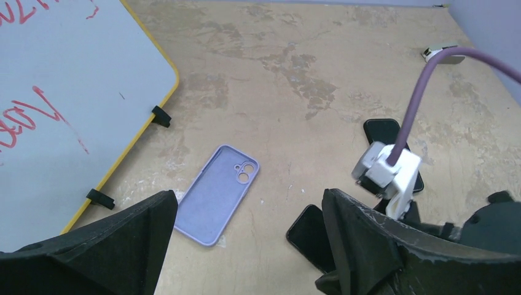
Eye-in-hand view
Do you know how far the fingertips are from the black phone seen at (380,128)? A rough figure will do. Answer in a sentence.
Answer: The black phone seen at (380,128) is 43 cm away.
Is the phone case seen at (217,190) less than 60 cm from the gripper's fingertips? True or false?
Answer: True
